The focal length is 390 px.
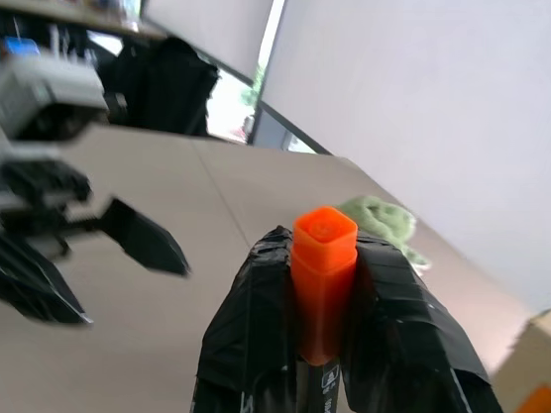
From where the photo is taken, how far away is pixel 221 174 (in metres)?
0.629

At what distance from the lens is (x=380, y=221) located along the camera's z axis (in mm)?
506

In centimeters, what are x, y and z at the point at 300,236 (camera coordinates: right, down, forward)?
(0.5, 0.6, 7.2)

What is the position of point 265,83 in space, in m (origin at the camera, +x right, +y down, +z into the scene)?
(-0.037, -0.437, 1.392)

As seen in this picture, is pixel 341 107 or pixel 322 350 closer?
pixel 322 350

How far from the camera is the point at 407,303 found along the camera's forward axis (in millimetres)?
64

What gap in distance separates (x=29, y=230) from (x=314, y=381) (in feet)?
0.629

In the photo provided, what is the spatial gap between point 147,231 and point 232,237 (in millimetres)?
249

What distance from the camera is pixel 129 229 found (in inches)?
9.29

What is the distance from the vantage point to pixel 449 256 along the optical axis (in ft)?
2.092

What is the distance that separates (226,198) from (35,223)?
363 millimetres

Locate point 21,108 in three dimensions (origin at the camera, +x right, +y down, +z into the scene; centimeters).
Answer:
(-12.6, -4.9, 19.0)

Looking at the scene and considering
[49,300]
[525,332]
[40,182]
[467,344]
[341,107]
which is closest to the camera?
[467,344]

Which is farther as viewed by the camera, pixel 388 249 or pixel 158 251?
pixel 158 251

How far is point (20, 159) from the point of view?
0.199 meters

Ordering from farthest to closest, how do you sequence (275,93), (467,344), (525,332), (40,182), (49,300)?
(275,93)
(525,332)
(40,182)
(49,300)
(467,344)

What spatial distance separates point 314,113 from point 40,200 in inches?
38.83

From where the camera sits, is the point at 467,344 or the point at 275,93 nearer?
the point at 467,344

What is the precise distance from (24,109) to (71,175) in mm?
46

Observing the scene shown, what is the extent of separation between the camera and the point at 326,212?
7.7cm

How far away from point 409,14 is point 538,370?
0.828 metres

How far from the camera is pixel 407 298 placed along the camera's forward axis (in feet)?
0.213

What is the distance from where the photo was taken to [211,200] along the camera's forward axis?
54.7cm
